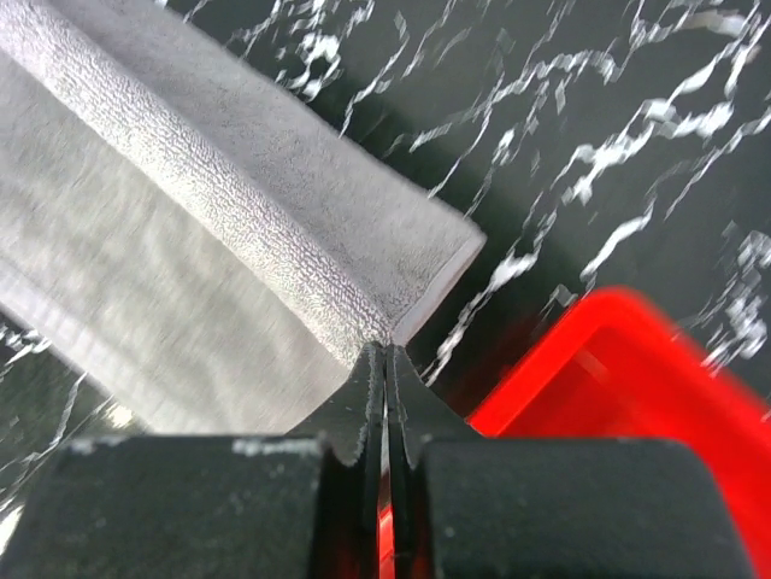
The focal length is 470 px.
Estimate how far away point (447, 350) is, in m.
0.29
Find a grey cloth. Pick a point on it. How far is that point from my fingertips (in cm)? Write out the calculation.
Where the fingertips would meet: at (384, 356), depth ≈ 14.9 cm
Grey cloth: at (242, 235), depth ≈ 16.0 cm
Forward = object depth - fingertip depth = 16.0 - 14.9 = 1.1 cm
Right of the fingertips ≈ -4.8 cm
Down from the fingertips ≈ -3.9 cm
Straight-line distance = √(forward² + right² + down²) = √(1.1² + (-4.8)² + (-3.9)²) = 6.3 cm
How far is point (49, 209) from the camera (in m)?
0.31
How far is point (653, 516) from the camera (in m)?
0.03
